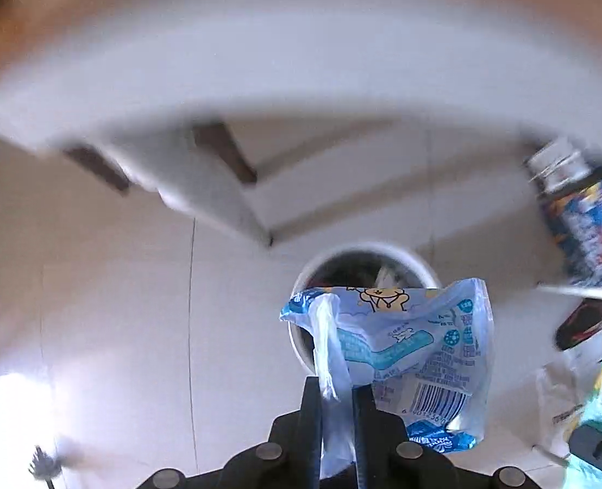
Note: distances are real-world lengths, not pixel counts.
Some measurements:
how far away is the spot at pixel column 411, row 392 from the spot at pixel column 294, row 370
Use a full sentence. Measured in 3D, the distance from the spot at pixel column 294, row 370 to the spot at pixel column 411, row 392 is 26.0 inches.
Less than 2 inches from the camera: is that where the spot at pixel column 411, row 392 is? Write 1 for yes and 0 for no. 0
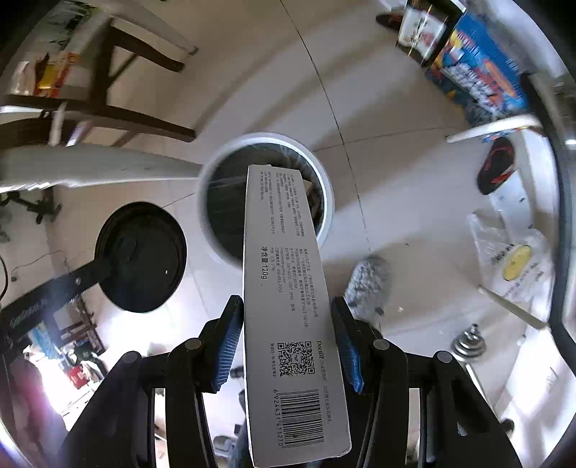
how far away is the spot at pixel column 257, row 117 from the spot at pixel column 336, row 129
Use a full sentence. Measured in 3D, the distance from the spot at pixel column 336, row 129 to the spot at pixel column 257, row 117 is 9.2 inches.
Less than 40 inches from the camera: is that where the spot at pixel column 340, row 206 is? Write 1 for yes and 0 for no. 1
